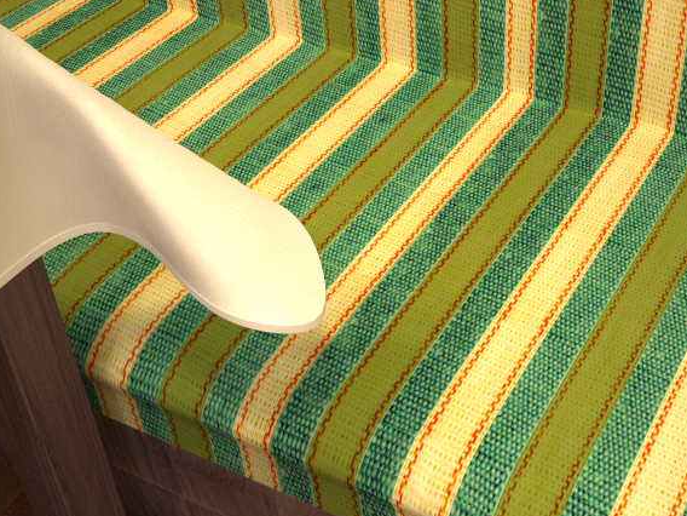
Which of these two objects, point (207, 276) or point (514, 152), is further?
point (514, 152)

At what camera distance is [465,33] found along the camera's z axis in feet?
4.72

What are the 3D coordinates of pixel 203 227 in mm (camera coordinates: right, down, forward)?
(-117, -26, 913)

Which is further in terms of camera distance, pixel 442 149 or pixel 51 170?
pixel 442 149

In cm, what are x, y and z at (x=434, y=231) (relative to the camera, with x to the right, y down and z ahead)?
(11, -3, 123)

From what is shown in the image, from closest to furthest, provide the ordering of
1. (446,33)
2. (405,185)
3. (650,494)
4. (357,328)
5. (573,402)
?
1. (650,494)
2. (573,402)
3. (357,328)
4. (405,185)
5. (446,33)

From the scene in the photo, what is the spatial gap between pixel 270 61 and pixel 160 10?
0.84ft

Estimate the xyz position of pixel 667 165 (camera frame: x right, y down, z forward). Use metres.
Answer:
(0.40, -0.11, 1.30)

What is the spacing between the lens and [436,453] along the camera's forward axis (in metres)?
1.00

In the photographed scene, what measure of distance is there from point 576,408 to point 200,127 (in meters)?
0.67

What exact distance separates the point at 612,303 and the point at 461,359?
179 millimetres

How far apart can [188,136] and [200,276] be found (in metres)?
0.53

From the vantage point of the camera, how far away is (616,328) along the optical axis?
3.57 feet

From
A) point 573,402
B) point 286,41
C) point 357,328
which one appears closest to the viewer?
point 573,402

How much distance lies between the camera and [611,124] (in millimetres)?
1382

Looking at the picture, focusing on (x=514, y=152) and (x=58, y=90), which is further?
(x=514, y=152)

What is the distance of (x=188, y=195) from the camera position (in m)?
0.91

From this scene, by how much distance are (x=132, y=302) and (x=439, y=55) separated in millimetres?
571

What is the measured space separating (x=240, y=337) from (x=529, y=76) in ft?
1.85

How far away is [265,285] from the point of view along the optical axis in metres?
0.94

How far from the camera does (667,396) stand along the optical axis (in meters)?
1.01

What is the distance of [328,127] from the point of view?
4.66ft

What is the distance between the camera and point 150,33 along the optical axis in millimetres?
1661
